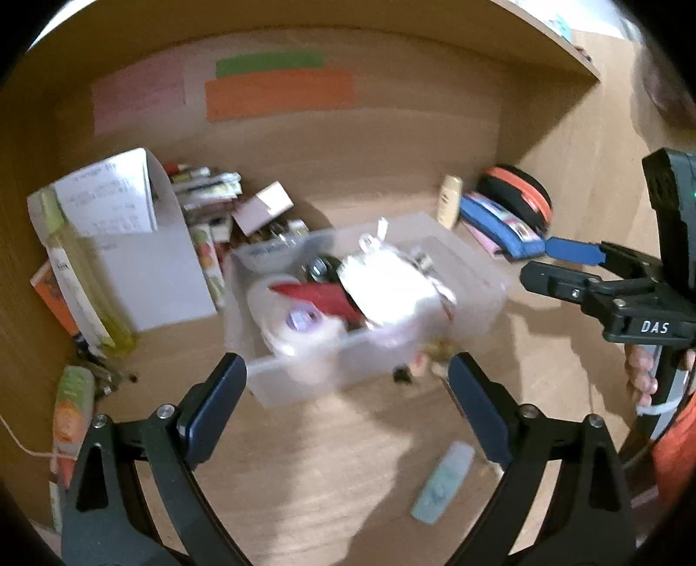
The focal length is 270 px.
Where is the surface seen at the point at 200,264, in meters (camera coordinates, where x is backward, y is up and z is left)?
(-0.274, 0.021, 0.170)

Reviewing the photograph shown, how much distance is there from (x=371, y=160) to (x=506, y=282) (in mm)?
280

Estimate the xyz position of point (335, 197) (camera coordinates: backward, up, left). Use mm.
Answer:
(-409, 134, 21)

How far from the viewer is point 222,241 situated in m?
0.281

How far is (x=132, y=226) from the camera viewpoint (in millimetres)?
168

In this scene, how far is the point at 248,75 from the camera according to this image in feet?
0.836

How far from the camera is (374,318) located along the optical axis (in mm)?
217

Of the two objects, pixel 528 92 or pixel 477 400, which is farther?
pixel 528 92

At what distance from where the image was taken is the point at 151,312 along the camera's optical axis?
266 mm

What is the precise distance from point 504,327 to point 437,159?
0.313 metres

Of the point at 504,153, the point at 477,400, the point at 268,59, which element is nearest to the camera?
the point at 477,400

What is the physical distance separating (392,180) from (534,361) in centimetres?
34.8

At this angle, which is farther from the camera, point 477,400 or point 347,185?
point 347,185

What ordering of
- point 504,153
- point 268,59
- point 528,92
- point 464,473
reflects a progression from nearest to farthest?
point 464,473
point 268,59
point 528,92
point 504,153

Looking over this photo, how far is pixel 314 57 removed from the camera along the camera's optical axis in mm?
267

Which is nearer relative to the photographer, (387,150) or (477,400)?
(477,400)

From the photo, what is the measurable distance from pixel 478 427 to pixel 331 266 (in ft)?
0.610

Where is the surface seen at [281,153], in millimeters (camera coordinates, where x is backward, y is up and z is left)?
(-340, 181, 94)

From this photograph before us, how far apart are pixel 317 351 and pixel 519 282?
0.337m

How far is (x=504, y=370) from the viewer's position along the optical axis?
23.6 centimetres

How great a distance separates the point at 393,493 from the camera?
15.3 cm

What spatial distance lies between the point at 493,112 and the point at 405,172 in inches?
9.52

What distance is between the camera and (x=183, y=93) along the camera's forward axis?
23.3 centimetres
